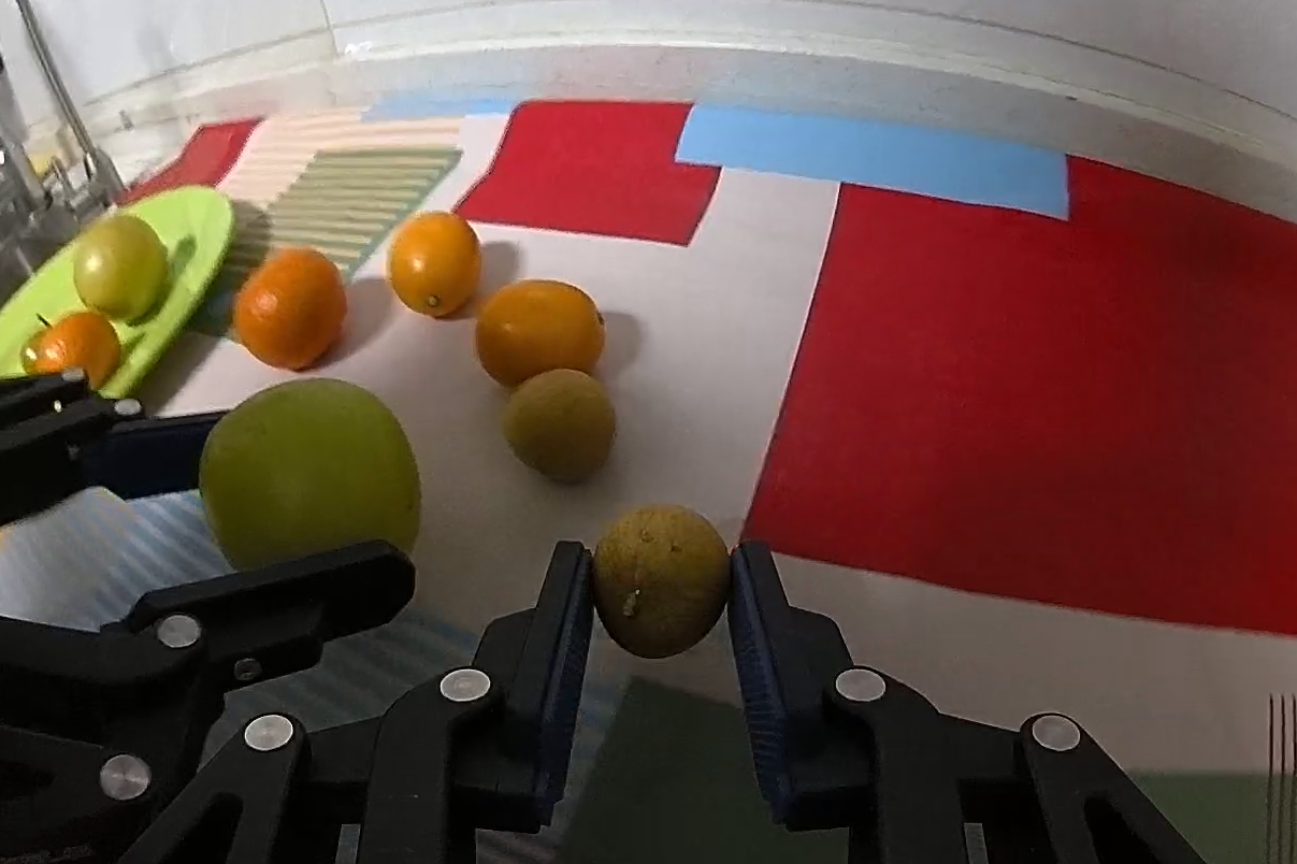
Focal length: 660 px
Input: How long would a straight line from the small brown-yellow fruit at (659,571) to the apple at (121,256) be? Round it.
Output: 27 centimeters.
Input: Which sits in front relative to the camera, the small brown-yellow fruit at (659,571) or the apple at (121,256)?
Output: The small brown-yellow fruit.
